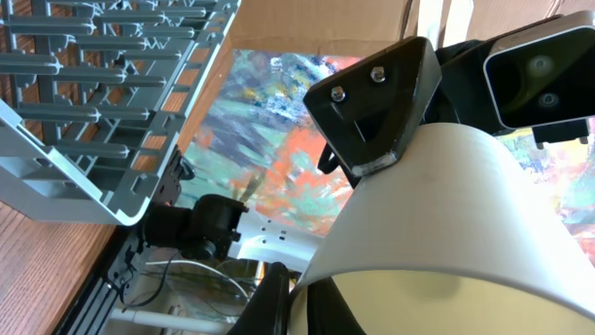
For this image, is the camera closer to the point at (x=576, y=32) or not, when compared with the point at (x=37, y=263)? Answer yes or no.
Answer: Yes
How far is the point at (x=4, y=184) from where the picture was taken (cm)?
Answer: 26.3cm
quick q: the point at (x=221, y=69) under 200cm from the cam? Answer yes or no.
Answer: Yes
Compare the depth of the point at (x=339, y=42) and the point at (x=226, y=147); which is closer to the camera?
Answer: The point at (x=339, y=42)
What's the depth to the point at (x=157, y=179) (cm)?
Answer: 35.9cm
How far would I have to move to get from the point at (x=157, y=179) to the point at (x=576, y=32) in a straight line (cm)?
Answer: 36.5cm
